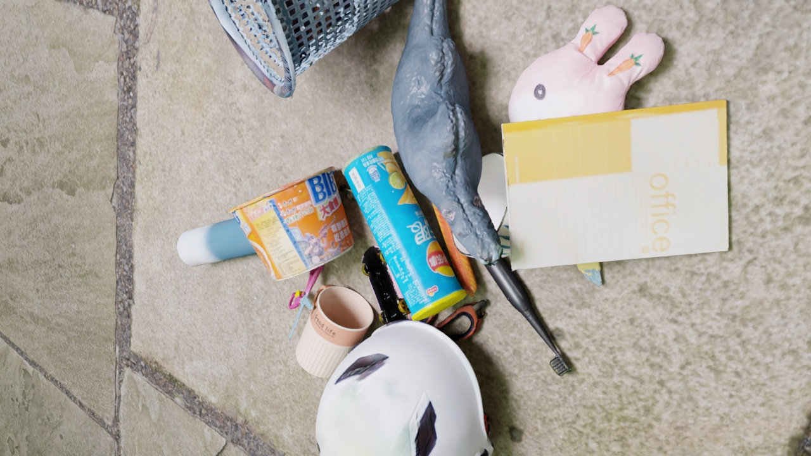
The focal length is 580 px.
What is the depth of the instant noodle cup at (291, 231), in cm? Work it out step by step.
Edge pixels: (232, 213), (334, 169)
Actual span parallel to the image plane ≈ 14.9 cm
Span in pixels = √((334 − 232)² + (213 − 169)²) = 111 px
Distance = focal length × actual span / span in pixels = 580 × 14.9 / 111 = 77.9 cm
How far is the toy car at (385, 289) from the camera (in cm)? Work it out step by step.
Edge pixels: (368, 248), (397, 320)
Actual span parallel to the image plane ≈ 10.5 cm
Span in pixels = √((397 − 368)² + (320 − 248)²) = 78 px
Distance = focal length × actual span / span in pixels = 580 × 10.5 / 78 = 78.1 cm
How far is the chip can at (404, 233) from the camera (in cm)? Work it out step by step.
Edge pixels: (360, 154), (441, 310)
Actual span parallel to the image plane ≈ 21.5 cm
Span in pixels = √((441 − 360)² + (310 − 154)²) = 176 px
Distance = focal length × actual span / span in pixels = 580 × 21.5 / 176 = 70.9 cm
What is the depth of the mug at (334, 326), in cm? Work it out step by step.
Edge pixels: (351, 289), (318, 377)
Actual span parallel to the image plane ≈ 13.5 cm
Span in pixels = √((351 − 318)² + (377 − 289)²) = 94 px
Distance = focal length × actual span / span in pixels = 580 × 13.5 / 94 = 83.3 cm
